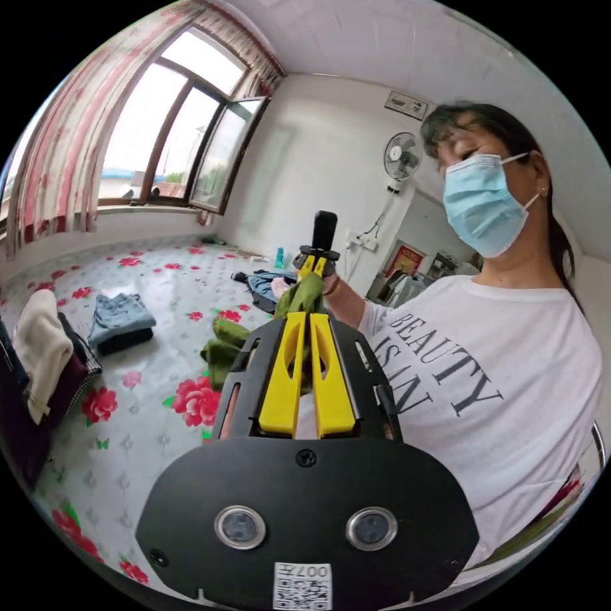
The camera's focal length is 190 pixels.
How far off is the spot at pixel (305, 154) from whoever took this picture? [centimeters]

The distance from the camera to the spot at pixel (305, 154) is 164.9 cm.

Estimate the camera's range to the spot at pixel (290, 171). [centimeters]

From where the picture was taken, the spot at pixel (290, 171) is about 176.6 cm away.

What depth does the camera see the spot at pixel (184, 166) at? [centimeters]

From the viewpoint of this photo, the spot at pixel (184, 166) is 153.5 cm away.

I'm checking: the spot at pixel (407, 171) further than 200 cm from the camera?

No

